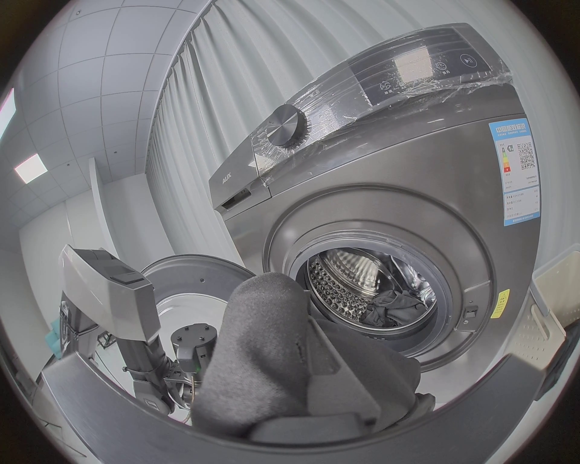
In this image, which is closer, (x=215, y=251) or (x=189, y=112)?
(x=189, y=112)

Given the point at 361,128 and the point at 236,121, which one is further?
the point at 236,121

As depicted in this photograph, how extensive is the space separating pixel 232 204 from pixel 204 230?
5.159 ft

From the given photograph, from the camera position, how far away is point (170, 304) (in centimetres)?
28.8

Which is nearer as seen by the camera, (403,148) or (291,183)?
(403,148)

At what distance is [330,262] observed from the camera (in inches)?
25.04

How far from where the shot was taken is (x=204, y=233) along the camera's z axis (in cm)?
171.1

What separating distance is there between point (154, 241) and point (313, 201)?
13.706 ft

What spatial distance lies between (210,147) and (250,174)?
46.01 inches

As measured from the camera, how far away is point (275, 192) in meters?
0.255

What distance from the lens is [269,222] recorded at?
0.974 ft

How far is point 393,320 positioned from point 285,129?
0.529 metres

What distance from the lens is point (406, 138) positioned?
12.4cm

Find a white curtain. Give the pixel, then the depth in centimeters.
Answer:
(242, 90), 75.9 centimeters

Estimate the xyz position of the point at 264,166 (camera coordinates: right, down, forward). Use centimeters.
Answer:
(-4.2, -10.5, 24.0)

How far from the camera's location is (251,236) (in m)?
0.353

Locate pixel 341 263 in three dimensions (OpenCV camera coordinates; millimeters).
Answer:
(205, 130, 608)

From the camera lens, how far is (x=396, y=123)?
0.402 feet
